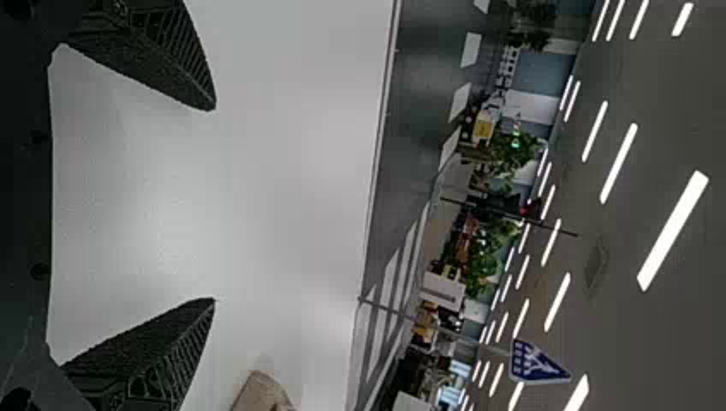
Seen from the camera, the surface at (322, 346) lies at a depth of 54.6 cm.
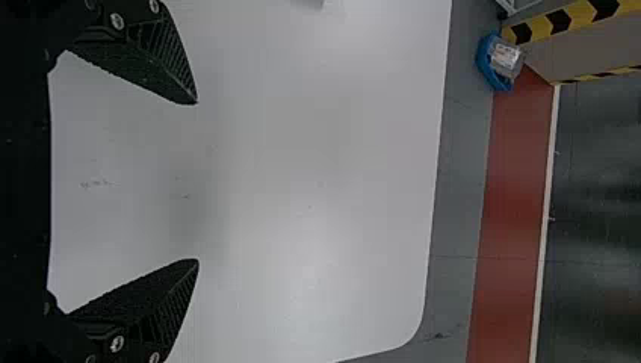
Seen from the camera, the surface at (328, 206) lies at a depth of 29.3 cm.
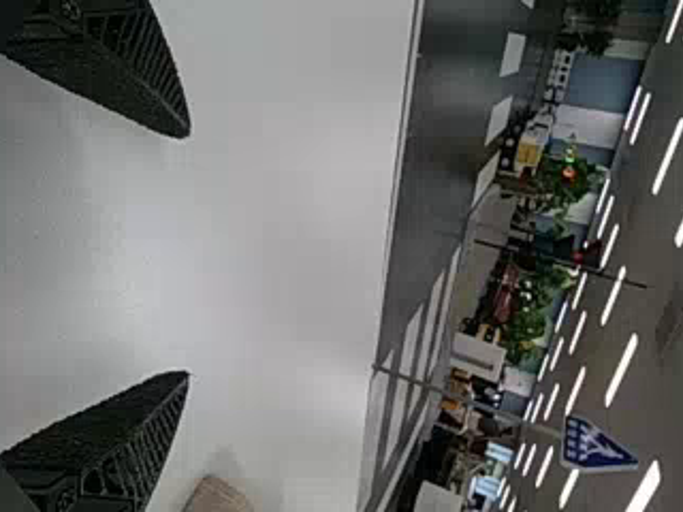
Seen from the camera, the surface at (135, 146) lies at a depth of 19.8 cm.
